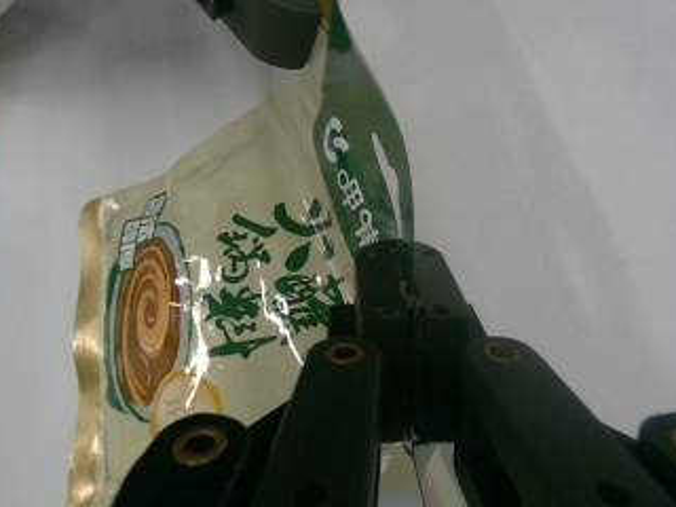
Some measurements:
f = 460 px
Is point (391, 231) nearer to the camera than point (381, 334), or the other way round?

point (381, 334)

Locate the pouch with one point. If something is missing from the image, reply "none".

(227, 307)

How far are point (43, 72) and point (64, 64) from each other? Give it in cm. Digits only.

1.3

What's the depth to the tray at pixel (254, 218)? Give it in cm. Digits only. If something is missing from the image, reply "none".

none

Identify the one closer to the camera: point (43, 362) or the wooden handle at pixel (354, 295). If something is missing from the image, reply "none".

none

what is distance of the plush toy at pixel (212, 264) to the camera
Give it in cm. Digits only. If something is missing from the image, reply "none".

none

